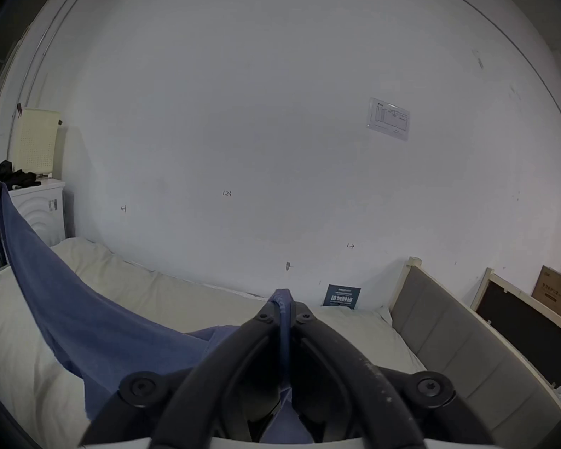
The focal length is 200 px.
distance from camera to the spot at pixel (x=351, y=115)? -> The camera is 0.780 m from the spot at pixel (x=351, y=115).
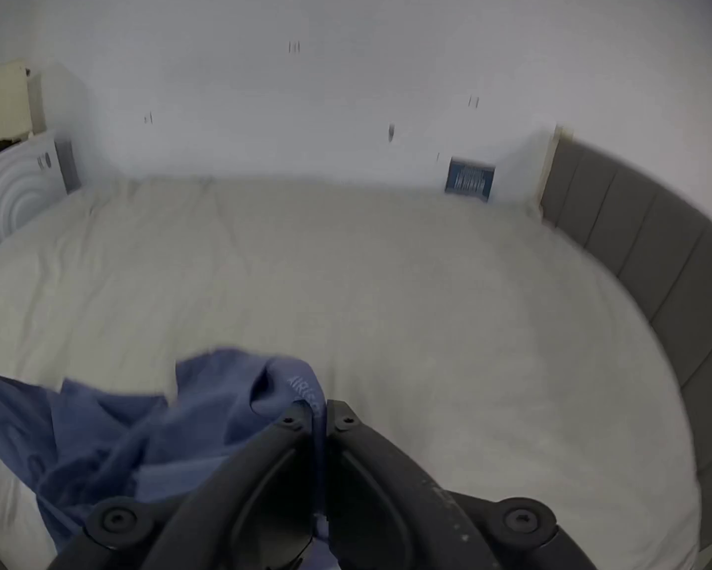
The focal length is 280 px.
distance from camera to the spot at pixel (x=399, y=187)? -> The camera is 0.989 m from the spot at pixel (x=399, y=187).
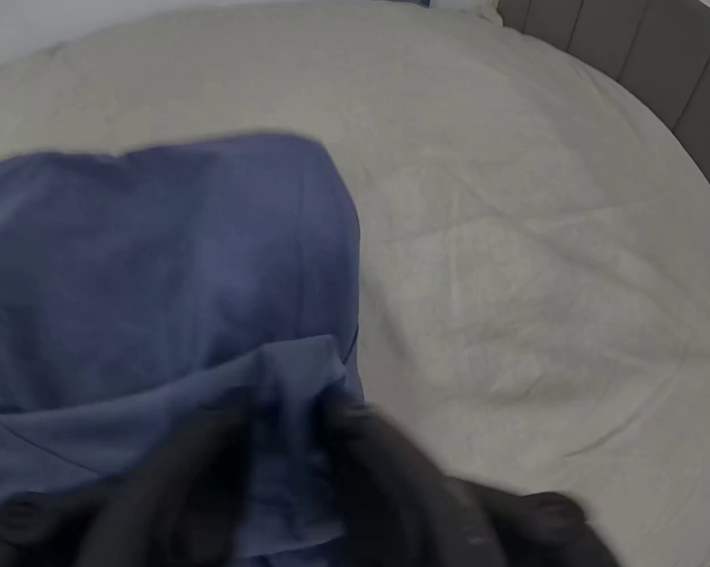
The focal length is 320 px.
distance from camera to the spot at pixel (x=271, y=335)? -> The camera is 0.127 m from the spot at pixel (x=271, y=335).
